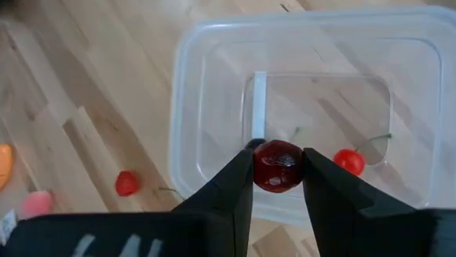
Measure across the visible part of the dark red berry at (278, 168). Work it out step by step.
True size: about 2.1 cm
Endpoints: (278, 140), (278, 192)
Apparent size = 192 - 140 = 52 px
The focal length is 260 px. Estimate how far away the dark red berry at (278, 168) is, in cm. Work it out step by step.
Depth = focal length * true size / apparent size = 260 * 2.1 / 52 = 10.5 cm
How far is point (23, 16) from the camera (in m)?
0.35
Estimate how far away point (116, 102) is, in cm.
29.7
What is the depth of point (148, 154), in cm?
28.2
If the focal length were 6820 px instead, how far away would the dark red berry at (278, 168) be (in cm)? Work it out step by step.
Depth = focal length * true size / apparent size = 6820 * 2.1 / 52 = 275.4 cm
